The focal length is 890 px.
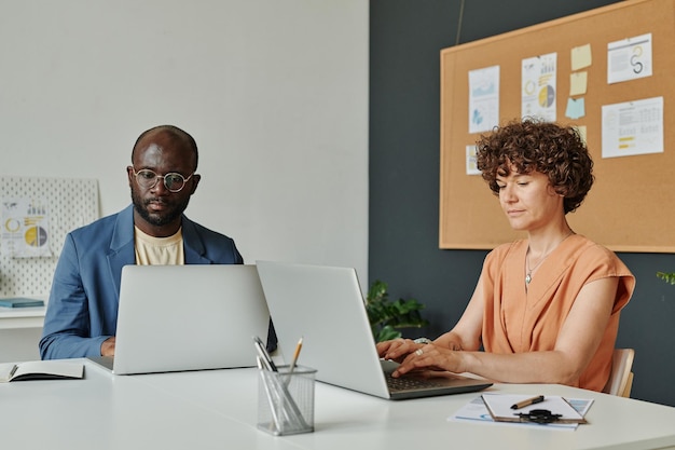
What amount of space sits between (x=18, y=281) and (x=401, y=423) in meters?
3.04

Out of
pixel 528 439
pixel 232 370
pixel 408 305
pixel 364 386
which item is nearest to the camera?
pixel 528 439

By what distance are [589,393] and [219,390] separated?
76 cm

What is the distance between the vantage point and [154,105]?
4.54 metres

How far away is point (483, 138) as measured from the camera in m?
2.62

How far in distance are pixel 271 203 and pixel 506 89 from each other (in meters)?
1.45

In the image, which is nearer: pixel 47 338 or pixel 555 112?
pixel 47 338

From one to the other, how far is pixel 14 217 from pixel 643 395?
2.89 m

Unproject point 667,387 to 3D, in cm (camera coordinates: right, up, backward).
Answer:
(134, -66, -359)

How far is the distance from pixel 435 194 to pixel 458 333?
2.29m

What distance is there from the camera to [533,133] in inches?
95.6

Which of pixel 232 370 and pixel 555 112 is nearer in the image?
pixel 232 370

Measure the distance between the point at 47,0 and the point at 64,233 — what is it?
3.64 feet

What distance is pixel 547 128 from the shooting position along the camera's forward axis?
8.05 ft

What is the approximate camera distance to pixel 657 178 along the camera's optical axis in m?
3.55

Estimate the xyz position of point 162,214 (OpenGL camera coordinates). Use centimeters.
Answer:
(-51, 3, -256)

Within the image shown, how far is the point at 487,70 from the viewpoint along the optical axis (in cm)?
436

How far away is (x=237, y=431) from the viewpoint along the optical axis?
1452 millimetres

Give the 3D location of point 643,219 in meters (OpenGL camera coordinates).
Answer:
(1.24, 0.02, -3.60)

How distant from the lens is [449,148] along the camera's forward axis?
458 cm

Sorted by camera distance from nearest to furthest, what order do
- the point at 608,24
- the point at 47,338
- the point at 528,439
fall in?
the point at 528,439 → the point at 47,338 → the point at 608,24

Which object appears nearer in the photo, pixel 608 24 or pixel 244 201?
pixel 608 24

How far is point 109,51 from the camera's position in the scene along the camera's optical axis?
4.40 m
